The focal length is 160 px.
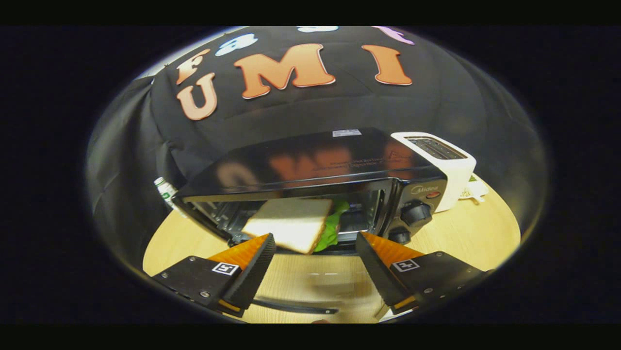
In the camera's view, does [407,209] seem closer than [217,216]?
Yes

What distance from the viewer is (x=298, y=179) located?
15.9 centimetres

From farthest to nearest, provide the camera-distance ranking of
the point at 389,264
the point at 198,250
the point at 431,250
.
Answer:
the point at 198,250, the point at 431,250, the point at 389,264

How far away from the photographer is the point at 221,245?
324mm

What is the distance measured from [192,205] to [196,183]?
0.042 meters

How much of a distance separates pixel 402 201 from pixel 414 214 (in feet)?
0.075

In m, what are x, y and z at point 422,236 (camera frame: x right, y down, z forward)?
(0.211, 0.124, 0.240)

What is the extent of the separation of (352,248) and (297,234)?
106 mm

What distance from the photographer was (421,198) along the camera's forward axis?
0.132 metres

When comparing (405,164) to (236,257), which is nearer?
(236,257)

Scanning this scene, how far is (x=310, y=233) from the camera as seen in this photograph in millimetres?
193

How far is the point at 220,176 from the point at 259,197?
10.9cm

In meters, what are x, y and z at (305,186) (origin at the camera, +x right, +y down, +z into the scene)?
(-0.008, 0.005, 0.144)

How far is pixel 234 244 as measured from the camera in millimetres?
282

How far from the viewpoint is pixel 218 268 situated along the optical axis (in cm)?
6.8

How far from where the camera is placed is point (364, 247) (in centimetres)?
12.6

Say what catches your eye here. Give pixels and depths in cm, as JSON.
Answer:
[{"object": "door", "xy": [310, 292], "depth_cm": 20.1}, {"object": "sandwich", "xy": [290, 224], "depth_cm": 21.2}, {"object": "open toaster oven", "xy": [310, 170], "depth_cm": 17.0}]

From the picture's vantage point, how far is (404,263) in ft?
0.237
